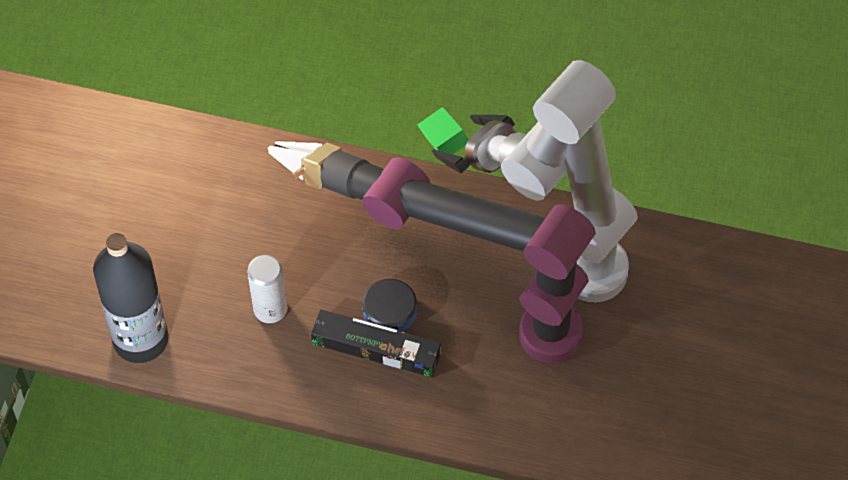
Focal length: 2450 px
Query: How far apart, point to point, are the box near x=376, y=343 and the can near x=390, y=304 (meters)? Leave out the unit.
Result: 0.07
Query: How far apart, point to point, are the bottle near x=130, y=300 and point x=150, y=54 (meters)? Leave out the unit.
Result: 1.55
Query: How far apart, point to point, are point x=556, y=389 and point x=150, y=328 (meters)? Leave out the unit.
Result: 0.63
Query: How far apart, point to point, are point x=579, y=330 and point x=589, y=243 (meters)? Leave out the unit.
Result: 0.16
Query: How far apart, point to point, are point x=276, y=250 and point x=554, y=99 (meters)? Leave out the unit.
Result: 0.65
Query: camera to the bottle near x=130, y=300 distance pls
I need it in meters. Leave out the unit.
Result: 3.62
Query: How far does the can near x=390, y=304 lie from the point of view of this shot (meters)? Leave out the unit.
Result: 3.81
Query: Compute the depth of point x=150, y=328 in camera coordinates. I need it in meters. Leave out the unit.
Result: 3.72
